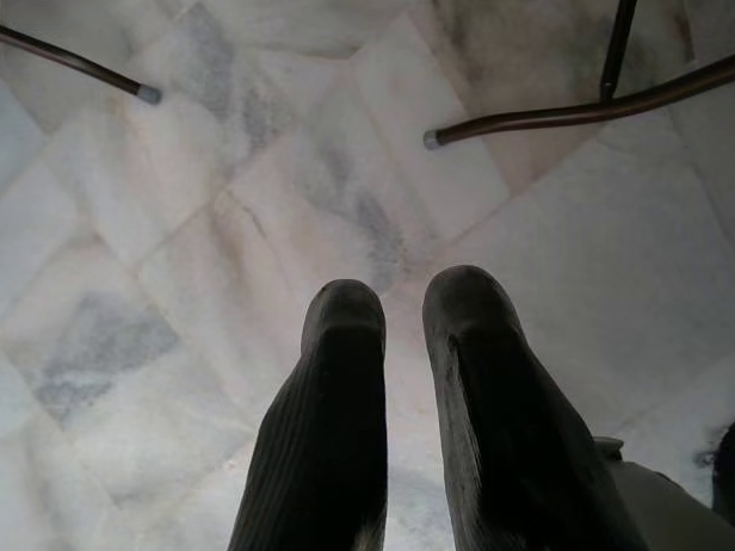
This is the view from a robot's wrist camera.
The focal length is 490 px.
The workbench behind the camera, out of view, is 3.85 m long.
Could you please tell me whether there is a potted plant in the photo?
No, there isn't.
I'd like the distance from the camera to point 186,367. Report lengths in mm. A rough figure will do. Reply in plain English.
Looks like 773 millimeters.
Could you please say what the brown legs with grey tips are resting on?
The brown legs with grey tips are resting on the pale marble floor.
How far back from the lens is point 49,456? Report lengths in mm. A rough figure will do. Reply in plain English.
Roughly 817 millimeters from the viewpoint.
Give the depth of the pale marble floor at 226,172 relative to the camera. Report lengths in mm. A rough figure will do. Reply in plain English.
Around 773 millimeters.
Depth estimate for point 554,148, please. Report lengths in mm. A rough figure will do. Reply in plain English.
683 millimeters.
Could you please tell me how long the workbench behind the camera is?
The workbench behind the camera is 3.85 m long.
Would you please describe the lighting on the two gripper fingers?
The gripper fingers are dimly lit and look very dark against the paler floor.
